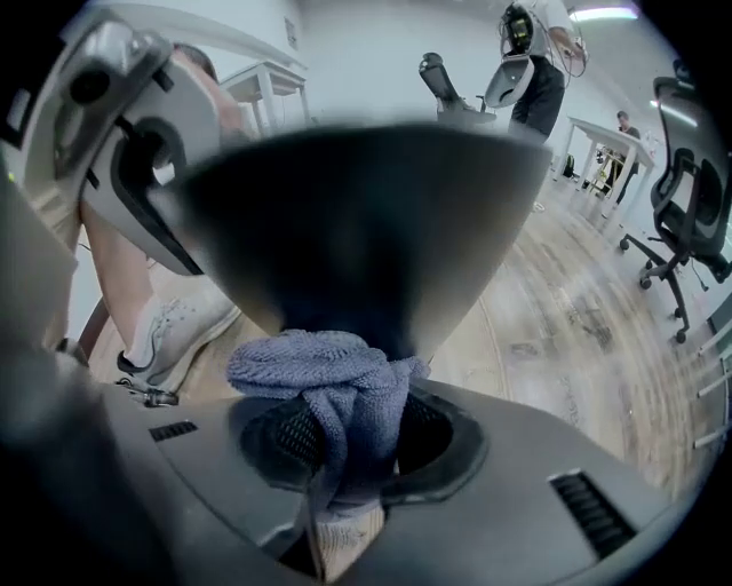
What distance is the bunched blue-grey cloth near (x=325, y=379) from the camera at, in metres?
0.071 metres.

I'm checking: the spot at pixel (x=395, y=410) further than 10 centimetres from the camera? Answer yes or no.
No.

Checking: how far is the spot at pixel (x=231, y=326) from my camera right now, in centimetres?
28.6 centimetres.

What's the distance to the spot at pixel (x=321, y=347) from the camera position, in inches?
3.0 inches.

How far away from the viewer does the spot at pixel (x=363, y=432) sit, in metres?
0.067 metres.

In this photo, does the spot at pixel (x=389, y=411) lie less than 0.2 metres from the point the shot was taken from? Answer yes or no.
Yes.

